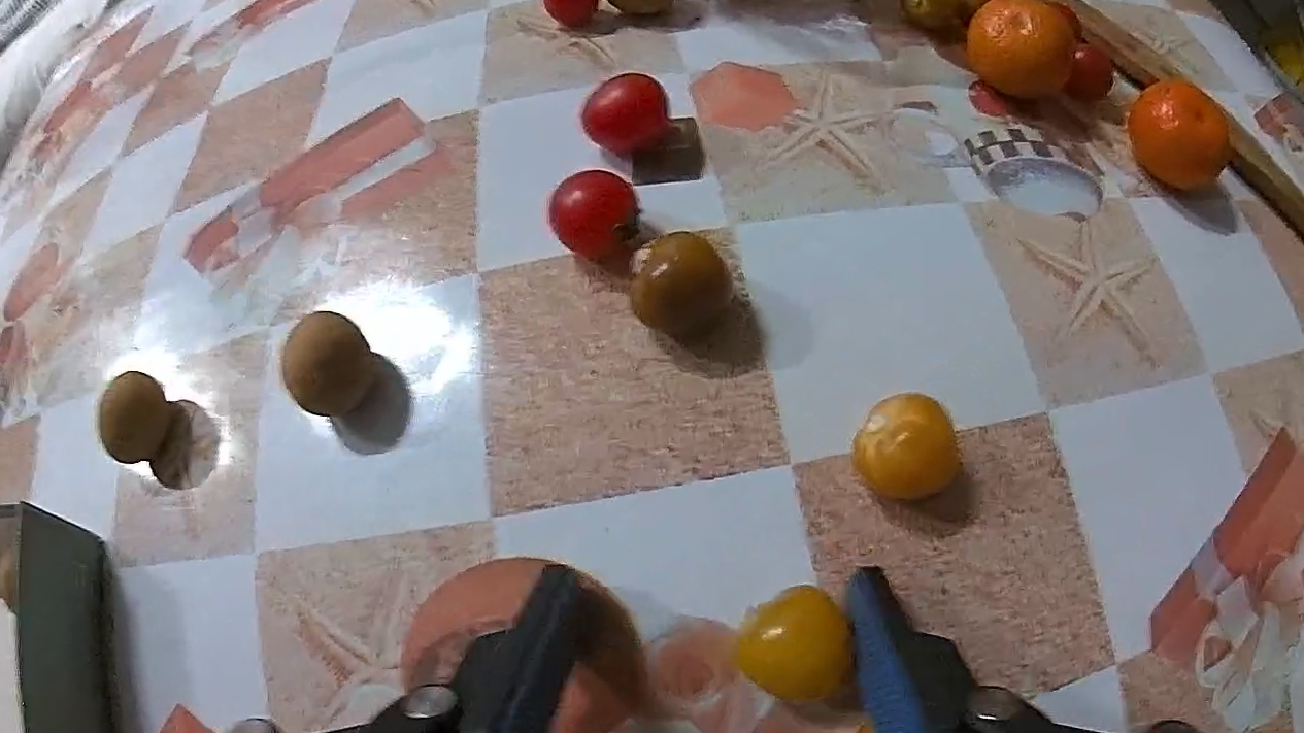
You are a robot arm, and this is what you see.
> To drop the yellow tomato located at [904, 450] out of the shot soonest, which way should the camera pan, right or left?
left
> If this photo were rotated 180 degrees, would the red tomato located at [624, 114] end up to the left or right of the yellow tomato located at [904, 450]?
right
